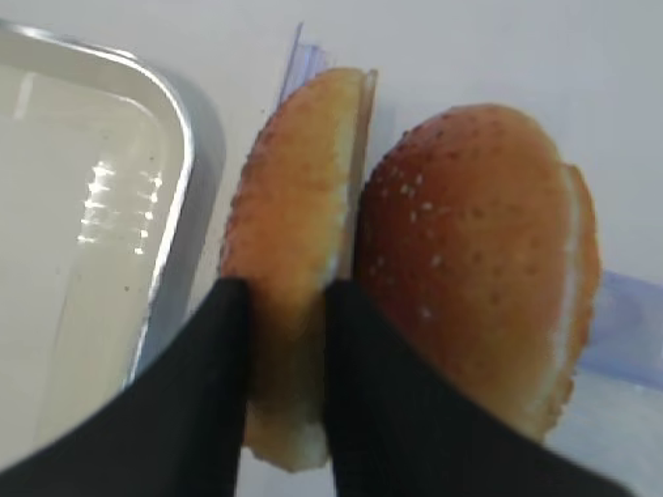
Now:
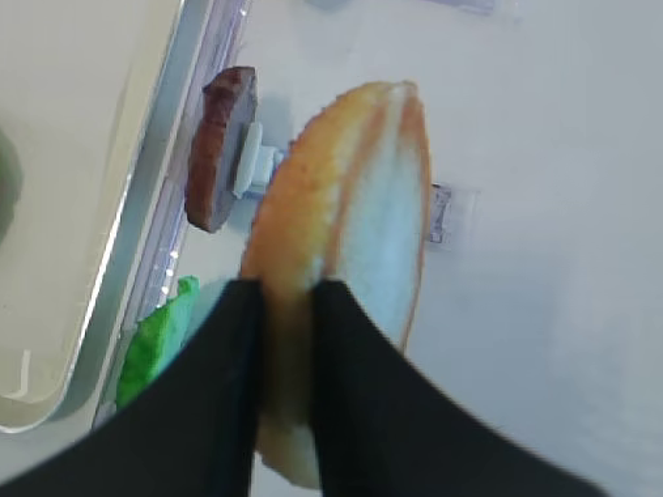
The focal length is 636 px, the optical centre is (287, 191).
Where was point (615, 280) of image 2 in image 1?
out of view
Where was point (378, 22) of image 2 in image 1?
hidden
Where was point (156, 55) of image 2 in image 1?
hidden
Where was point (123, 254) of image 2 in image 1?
out of view
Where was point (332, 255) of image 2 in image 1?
moved
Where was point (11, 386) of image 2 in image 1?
out of view
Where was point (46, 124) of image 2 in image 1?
out of view
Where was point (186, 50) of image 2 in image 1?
hidden
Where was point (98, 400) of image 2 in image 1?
out of view
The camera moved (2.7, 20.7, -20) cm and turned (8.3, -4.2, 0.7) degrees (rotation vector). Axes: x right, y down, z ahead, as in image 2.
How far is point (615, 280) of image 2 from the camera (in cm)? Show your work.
Match in image 1: out of view, so can't triangulate
Depth ≈ 36.7 cm
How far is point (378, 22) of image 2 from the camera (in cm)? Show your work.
Match in image 1: hidden, so can't triangulate
Depth ≈ 39.6 cm
